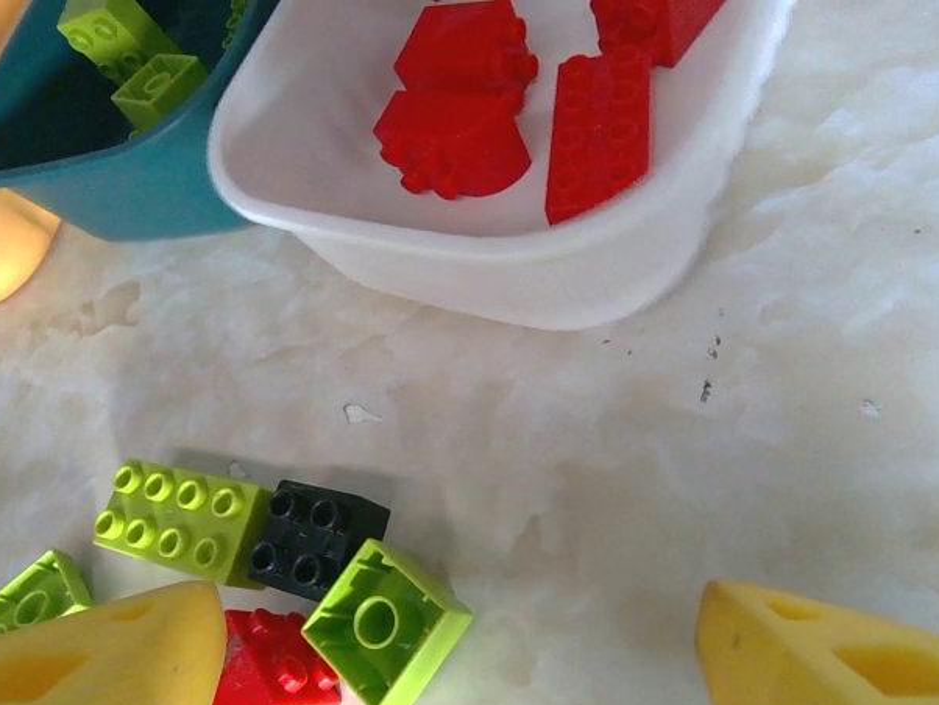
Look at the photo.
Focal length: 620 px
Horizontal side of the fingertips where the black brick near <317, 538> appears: left
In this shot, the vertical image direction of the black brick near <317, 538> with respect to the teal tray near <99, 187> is down.
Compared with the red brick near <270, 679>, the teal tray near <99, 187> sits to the left in the photo.
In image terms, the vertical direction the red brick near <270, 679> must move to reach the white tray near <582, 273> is up.
